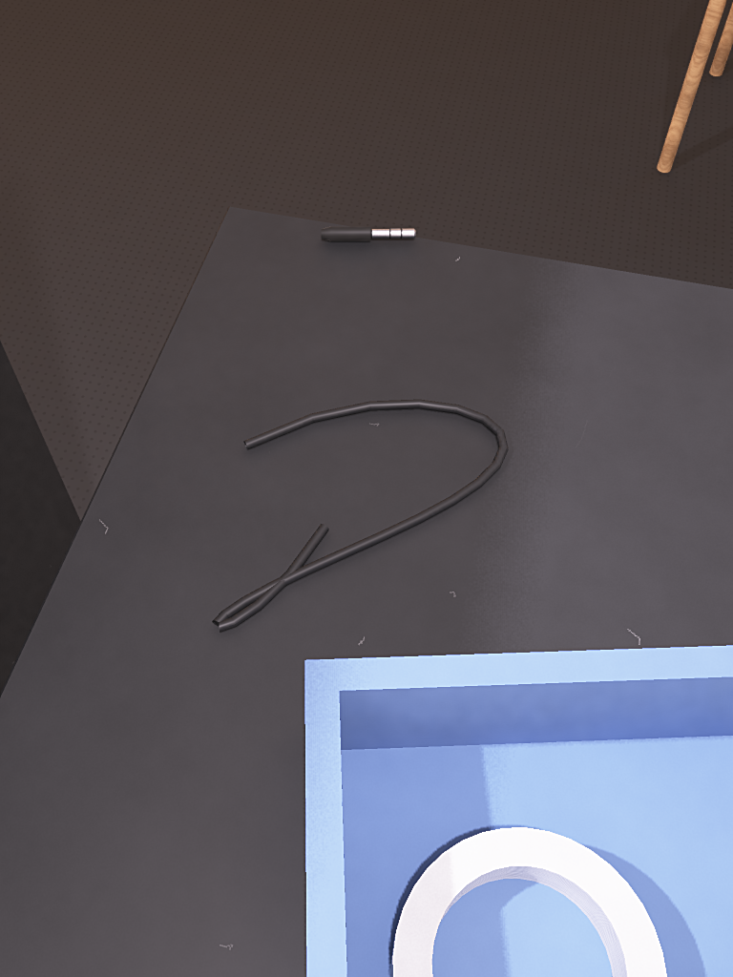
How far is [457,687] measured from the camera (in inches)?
15.17

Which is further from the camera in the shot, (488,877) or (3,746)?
(3,746)

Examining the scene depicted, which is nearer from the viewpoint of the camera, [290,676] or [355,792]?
[355,792]

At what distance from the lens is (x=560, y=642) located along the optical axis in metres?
0.478

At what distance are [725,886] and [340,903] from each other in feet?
0.595

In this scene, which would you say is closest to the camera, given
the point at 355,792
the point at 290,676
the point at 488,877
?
the point at 488,877

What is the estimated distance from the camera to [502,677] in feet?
1.269

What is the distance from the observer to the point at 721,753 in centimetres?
44.4

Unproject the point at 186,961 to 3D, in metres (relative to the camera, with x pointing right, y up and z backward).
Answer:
(-0.075, -0.196, -0.395)

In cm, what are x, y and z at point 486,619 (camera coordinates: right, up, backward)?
(6.1, -6.7, -48.4)

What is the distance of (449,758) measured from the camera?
0.441 meters

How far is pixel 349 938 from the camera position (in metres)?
0.398

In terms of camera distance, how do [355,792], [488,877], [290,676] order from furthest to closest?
[290,676] → [355,792] → [488,877]

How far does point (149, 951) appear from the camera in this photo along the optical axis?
397mm

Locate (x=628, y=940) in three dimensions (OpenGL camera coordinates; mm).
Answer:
(104, -179, -377)

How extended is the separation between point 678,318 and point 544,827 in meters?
0.337

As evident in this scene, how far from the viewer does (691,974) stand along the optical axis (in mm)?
392

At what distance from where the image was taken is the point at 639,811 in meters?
0.429

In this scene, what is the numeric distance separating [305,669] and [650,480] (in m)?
0.247

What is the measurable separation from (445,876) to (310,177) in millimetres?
1720

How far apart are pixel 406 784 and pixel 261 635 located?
0.103 m

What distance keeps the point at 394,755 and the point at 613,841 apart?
0.339 ft
